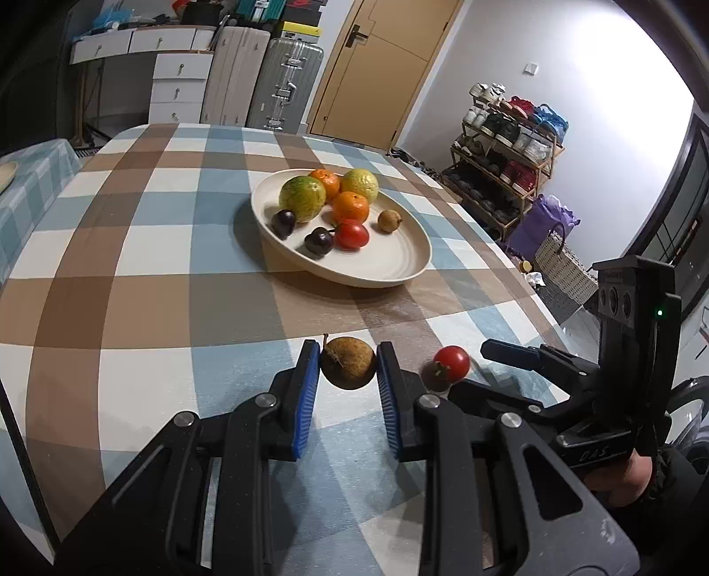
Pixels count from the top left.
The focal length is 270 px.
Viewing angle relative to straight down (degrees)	49 degrees
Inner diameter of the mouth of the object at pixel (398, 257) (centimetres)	17.7cm
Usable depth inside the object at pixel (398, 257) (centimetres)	2.5cm
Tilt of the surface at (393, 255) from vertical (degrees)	88 degrees
